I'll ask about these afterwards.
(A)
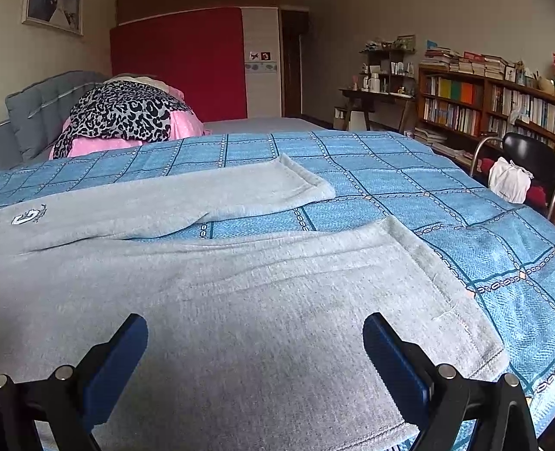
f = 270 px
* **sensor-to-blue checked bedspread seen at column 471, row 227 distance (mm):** 339
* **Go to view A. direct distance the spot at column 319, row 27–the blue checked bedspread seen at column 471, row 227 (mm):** 5297
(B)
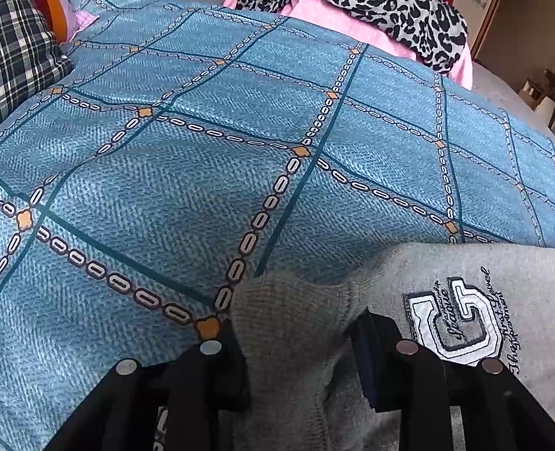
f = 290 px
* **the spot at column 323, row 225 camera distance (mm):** 168
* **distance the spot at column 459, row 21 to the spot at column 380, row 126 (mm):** 686
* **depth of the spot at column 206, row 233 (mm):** 148
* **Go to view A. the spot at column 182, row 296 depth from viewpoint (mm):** 204
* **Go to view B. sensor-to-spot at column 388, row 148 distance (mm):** 241
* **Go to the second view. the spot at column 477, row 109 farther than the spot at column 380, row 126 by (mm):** 64
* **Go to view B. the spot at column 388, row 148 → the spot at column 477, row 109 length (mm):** 239
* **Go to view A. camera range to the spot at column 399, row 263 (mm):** 240
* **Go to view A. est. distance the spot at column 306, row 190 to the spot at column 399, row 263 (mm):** 209
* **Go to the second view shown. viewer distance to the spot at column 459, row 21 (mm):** 540
